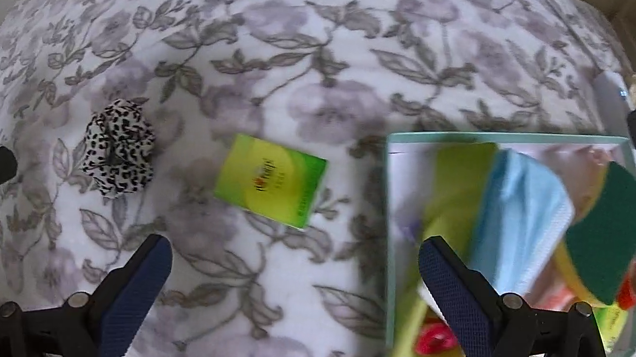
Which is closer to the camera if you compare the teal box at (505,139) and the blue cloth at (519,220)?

blue cloth

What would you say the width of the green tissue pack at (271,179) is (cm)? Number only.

6.3

